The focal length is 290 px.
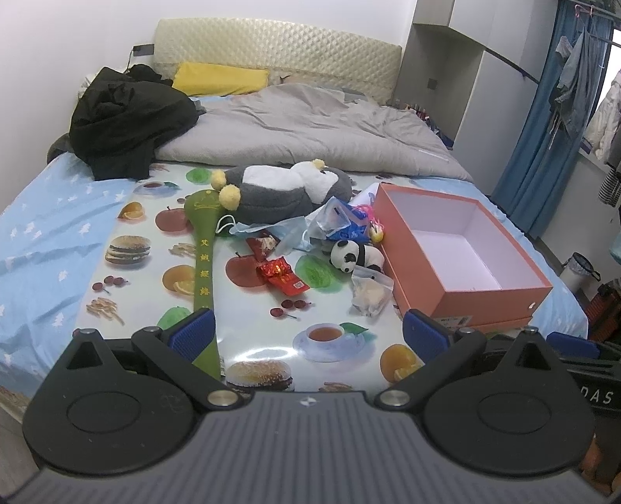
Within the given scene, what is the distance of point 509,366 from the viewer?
0.064 metres

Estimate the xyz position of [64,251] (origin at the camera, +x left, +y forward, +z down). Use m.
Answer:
(0.515, 0.450, 0.003)

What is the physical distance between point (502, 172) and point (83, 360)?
2965 millimetres

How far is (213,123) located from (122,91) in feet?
1.223

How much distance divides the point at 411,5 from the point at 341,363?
2.521 metres

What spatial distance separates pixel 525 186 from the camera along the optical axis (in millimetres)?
2015

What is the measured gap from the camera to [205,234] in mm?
530

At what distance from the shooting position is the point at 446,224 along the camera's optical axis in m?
0.734

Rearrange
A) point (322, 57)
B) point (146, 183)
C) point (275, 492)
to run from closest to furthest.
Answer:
point (275, 492) < point (146, 183) < point (322, 57)

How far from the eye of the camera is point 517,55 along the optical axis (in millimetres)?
1428

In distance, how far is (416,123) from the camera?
1.455m

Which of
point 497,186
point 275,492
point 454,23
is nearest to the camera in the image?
point 275,492

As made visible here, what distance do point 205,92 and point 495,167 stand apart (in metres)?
2.433

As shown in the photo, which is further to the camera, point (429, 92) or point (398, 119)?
point (429, 92)

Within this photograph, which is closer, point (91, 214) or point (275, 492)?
point (275, 492)

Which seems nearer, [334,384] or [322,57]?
[334,384]

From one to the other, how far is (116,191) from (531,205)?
278.5 cm

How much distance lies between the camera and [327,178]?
2.135 feet

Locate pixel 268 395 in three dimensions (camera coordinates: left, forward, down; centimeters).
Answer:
(1.0, 6.2, 3.4)

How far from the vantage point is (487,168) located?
2183mm

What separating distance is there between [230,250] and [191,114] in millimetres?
643

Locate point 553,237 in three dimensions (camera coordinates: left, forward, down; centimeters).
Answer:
(-213.2, 190.7, -11.2)

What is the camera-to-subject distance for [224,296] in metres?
0.473
